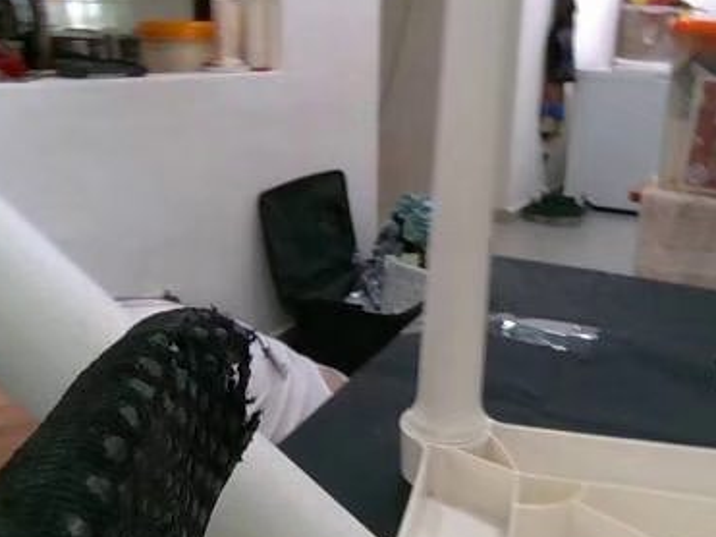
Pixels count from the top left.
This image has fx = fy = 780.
What depth does the camera see the spot at (147, 325) at (mm)? Roughly is fine. Answer in JSON.

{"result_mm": 92}

Where along the depth axis is the spot at (450, 282), counting from the camera (mm)? Roughly is fine. Answer in JSON.

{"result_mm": 434}

Camera distance of the spot at (439, 261) (mm)? Roughly is fine. Answer in JSON.

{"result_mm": 435}

Estimate the true distance between the spot at (469, 337) and the spot at (450, 282). [mm] Roughly is fine. Answer in JSON.

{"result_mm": 34}

Please give distance of the spot at (147, 325) from the spot at (99, 381). [mm] Roughly is fine. Answer in JSON.

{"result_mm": 14}

Seen from the camera, which is farther off, the spot at (469, 337) or the spot at (213, 350)? Answer in JSON.

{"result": "spot at (469, 337)"}

Measure the straight-line distance from the spot at (213, 350) to the spot at (439, 261). [mm] Roughly is fine. Answer in JSON.

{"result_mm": 348}

